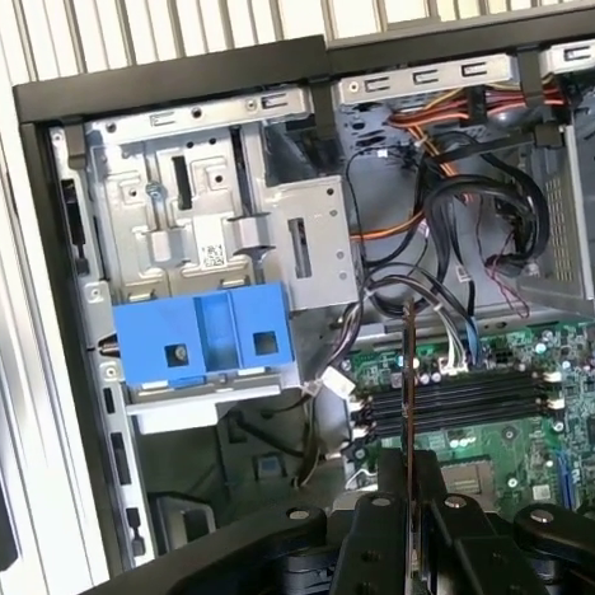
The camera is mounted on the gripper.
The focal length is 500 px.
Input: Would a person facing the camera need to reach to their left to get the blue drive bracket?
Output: no
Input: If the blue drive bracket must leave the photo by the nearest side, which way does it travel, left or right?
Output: left
